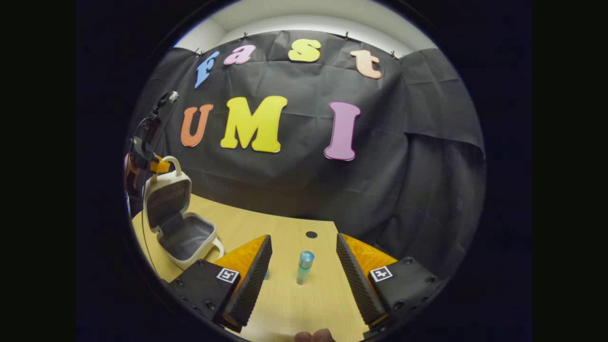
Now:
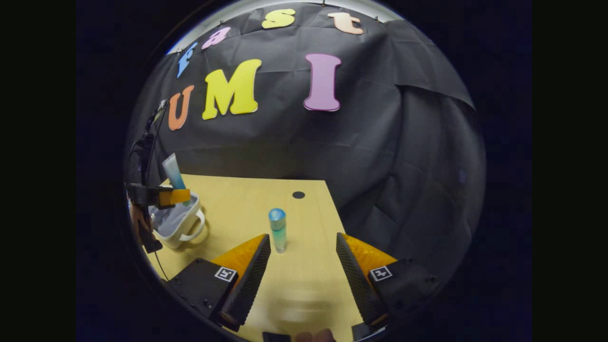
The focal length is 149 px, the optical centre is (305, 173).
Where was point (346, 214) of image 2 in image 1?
hidden
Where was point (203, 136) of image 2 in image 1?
[219, 163]
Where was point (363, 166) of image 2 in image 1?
[369, 209]
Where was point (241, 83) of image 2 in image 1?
[265, 120]
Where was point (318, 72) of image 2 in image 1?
[340, 122]
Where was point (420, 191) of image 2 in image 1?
[418, 230]
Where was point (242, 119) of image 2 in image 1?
[263, 157]
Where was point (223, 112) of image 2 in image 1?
[244, 145]
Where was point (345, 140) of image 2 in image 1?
[356, 186]
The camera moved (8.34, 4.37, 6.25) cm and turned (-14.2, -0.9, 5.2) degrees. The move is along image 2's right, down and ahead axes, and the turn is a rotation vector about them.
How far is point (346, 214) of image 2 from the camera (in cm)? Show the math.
In image 1: hidden, so can't triangulate
Estimated depth ≈ 83.1 cm
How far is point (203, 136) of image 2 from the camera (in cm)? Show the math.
In image 1: (219, 163)
Lens distortion: too large to triangulate
Estimated depth ≈ 64.5 cm
